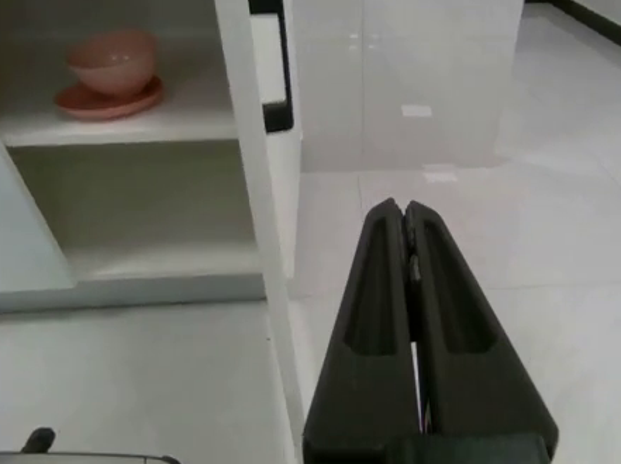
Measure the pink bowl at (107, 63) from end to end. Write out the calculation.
Physical span ≈ 14.5 cm
Edge pixels: (66, 63), (155, 63)
Span in the image = 155 - 66 = 89 px
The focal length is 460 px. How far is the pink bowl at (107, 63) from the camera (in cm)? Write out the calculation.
Depth = focal length * physical span / span in the image = 460 * 14.5 / 89 = 74.9 cm
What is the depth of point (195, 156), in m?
1.111
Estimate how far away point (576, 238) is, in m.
1.141
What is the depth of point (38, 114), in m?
0.756
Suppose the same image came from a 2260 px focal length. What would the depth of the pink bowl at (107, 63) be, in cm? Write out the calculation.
Depth = focal length * physical span / span in the image = 2260 * 14.5 / 89 = 368.2 cm
